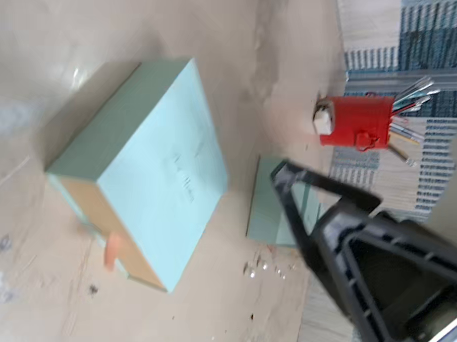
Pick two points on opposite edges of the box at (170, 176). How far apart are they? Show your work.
Real span ≈ 9.2 cm
Endpoints: (98, 111), (212, 214)
Apparent span = √((212 - 98)² + (214 - 111)²) = 154 px
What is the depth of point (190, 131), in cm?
19.1
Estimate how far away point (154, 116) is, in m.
0.161
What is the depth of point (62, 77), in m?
0.151
